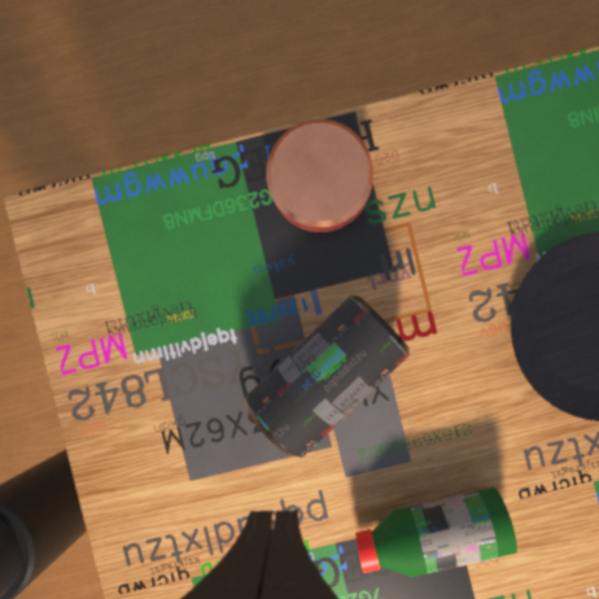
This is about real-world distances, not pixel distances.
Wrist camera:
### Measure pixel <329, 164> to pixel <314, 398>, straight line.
0.181 meters

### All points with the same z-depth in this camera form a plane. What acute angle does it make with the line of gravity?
86 degrees

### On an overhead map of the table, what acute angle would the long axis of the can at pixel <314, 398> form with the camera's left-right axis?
44 degrees

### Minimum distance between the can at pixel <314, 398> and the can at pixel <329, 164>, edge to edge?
0.057 meters

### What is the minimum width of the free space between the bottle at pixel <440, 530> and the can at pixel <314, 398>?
0.078 meters

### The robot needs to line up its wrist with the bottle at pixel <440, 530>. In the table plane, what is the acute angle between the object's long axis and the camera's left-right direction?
13 degrees

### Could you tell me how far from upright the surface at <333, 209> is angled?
90 degrees

